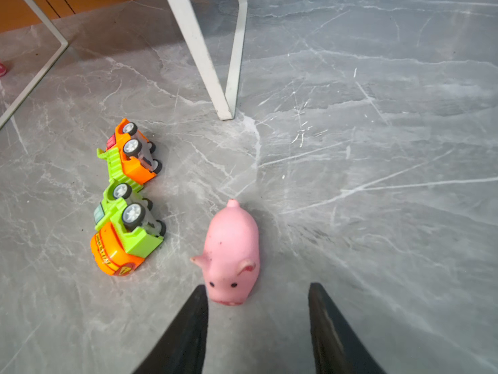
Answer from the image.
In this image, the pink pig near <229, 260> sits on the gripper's left.
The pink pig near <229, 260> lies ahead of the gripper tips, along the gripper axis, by 0.018 m.
